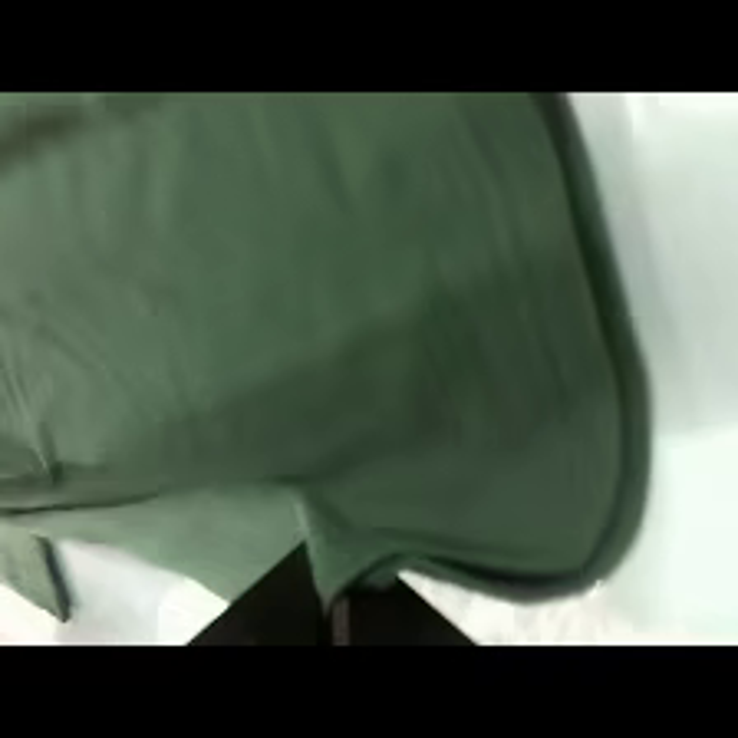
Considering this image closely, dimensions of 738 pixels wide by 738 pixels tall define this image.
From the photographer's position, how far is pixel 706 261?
150mm

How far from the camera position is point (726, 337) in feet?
0.50

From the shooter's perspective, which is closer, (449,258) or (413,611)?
(413,611)

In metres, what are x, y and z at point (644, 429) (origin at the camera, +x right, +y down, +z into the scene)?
(0.075, 0.005, 0.175)

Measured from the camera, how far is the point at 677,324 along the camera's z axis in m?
0.16

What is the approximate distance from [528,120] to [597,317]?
0.05m

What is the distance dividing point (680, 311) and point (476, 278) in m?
0.05

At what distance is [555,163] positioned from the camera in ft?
0.54

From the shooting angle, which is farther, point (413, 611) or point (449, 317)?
point (449, 317)

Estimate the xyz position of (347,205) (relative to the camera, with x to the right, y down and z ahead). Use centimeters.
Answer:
(0.7, -5.4, 19.9)

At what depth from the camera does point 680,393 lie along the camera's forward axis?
0.542ft

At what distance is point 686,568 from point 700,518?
15 millimetres

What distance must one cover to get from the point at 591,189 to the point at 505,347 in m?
0.04

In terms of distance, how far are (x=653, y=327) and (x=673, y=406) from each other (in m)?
0.02

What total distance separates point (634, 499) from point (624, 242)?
6.4 cm

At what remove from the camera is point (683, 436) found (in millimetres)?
169

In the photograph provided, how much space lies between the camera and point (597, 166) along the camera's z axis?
0.514 ft

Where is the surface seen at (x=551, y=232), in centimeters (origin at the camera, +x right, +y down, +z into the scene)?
(5.2, -4.0, 17.1)

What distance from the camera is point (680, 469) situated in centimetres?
17.3

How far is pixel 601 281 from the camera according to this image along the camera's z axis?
0.549 ft
